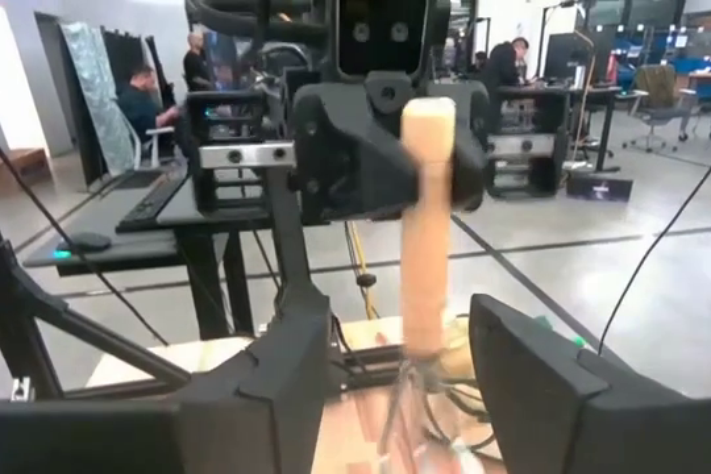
Q: how far to strafe and how far to raise or lower to aim at the pale wooden handle located at x=428, y=112
In cm, please. Answer in a sentence.
A: Jog 1 centimetre right and 5 centimetres up.
Q: In the approach direction, what's the distance between the fingertips and the pale wooden handle located at x=428, y=112 in cm? Answer in a sentence.
A: The pale wooden handle located at x=428, y=112 is 4 centimetres ahead.
